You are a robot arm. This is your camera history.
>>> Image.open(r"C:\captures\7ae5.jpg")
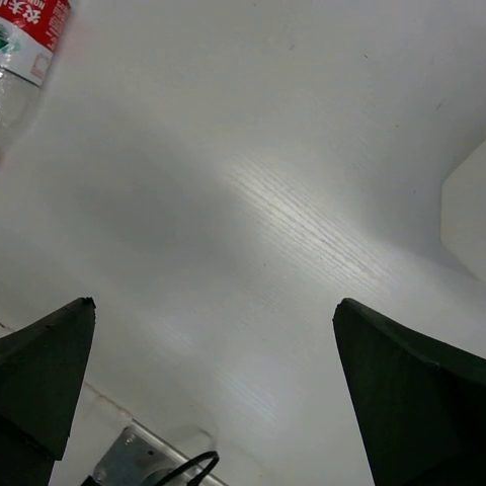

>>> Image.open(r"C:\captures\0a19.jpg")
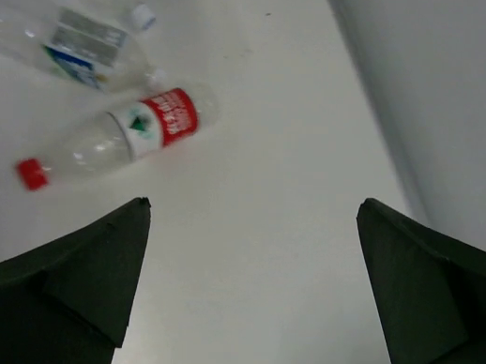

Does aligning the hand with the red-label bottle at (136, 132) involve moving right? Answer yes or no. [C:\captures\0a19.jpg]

no

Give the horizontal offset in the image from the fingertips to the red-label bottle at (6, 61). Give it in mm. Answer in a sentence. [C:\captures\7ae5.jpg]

In the left-right direction, the red-label bottle at (6, 61) is displaced from the claw by 191 mm to the left.

